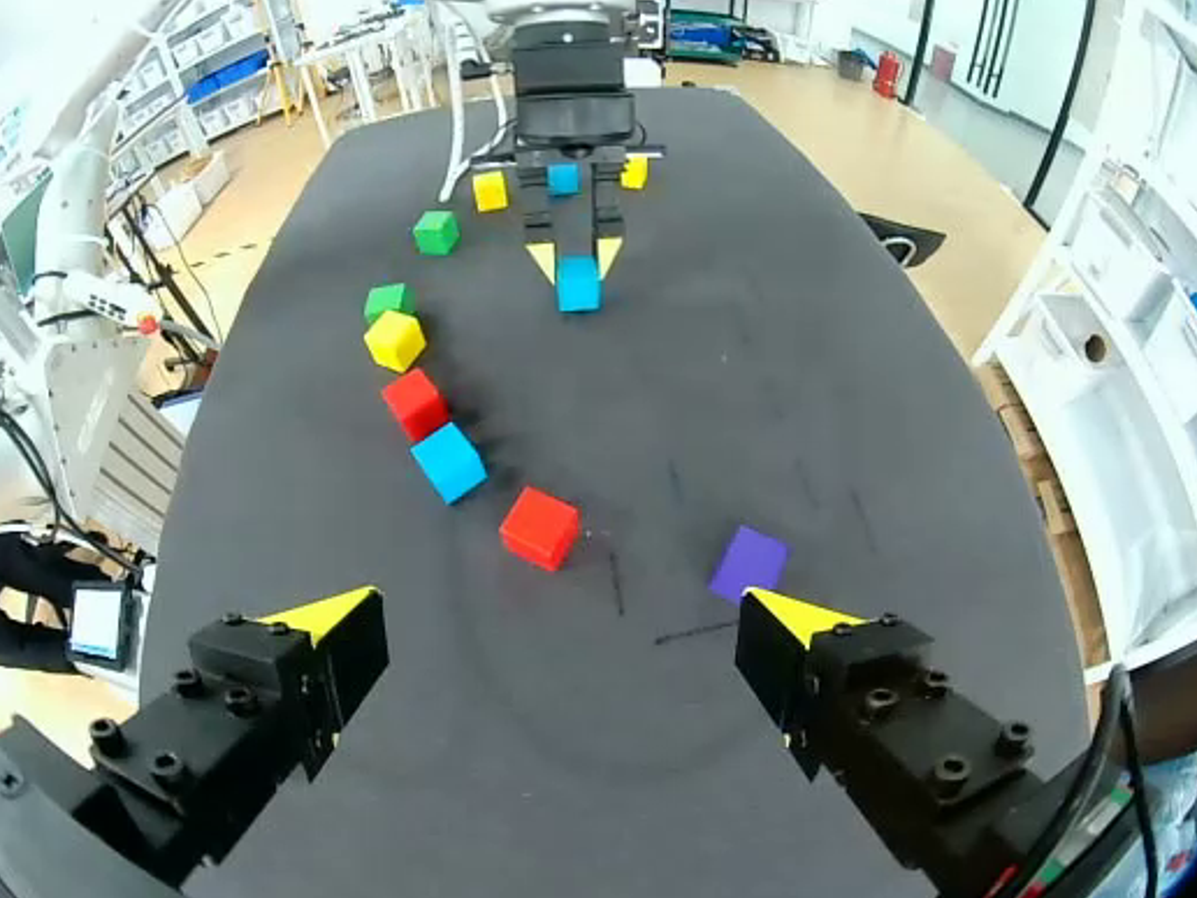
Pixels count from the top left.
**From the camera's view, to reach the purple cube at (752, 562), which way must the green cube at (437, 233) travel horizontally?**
right

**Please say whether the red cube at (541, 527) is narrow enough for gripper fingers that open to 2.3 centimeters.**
no

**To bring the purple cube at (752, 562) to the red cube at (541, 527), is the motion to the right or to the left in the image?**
left

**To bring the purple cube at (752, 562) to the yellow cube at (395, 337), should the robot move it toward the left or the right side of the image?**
left

